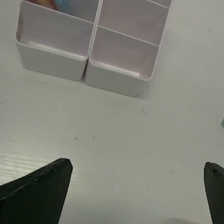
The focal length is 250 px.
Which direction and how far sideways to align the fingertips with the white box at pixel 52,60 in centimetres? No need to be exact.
left 13
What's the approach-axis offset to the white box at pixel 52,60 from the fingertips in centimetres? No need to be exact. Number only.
22
